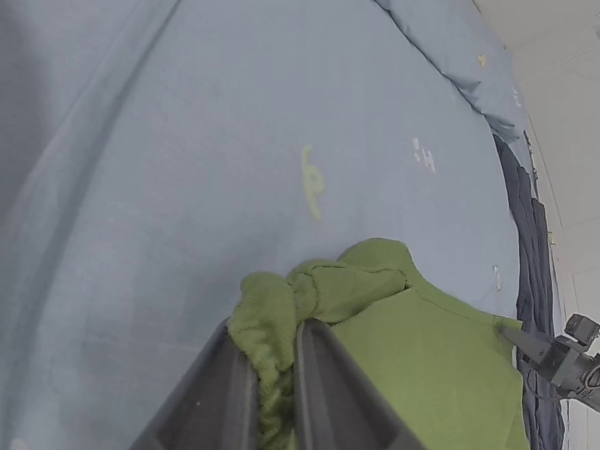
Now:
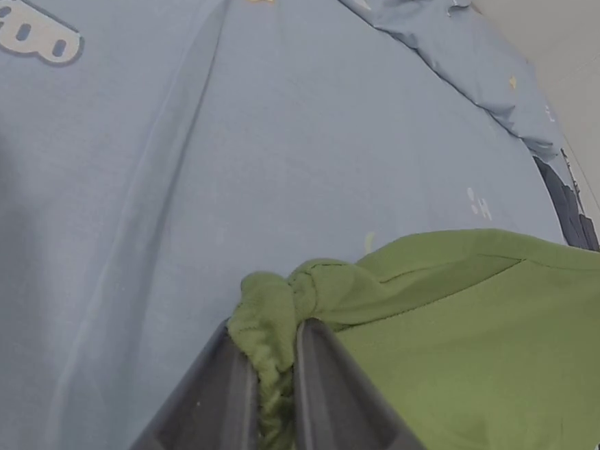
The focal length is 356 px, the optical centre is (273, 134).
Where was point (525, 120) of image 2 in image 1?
[490, 99]
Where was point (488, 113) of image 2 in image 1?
[453, 84]
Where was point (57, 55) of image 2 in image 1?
out of view
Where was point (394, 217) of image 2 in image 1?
[334, 139]
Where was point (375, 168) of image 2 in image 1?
[324, 96]
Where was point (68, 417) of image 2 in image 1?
[29, 220]
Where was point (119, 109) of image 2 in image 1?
[107, 3]
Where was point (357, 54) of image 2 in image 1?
[327, 2]
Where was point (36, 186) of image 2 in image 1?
[34, 47]
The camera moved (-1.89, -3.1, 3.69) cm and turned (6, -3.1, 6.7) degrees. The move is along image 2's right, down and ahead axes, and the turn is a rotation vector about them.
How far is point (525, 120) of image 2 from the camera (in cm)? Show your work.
Match in image 1: (490, 99)
Lens distortion: too large to triangulate
Depth by eye ≈ 59.2 cm
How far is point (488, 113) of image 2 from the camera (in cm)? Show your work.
Match in image 1: (453, 84)
Lens distortion: too large to triangulate
Depth by eye ≈ 56.6 cm
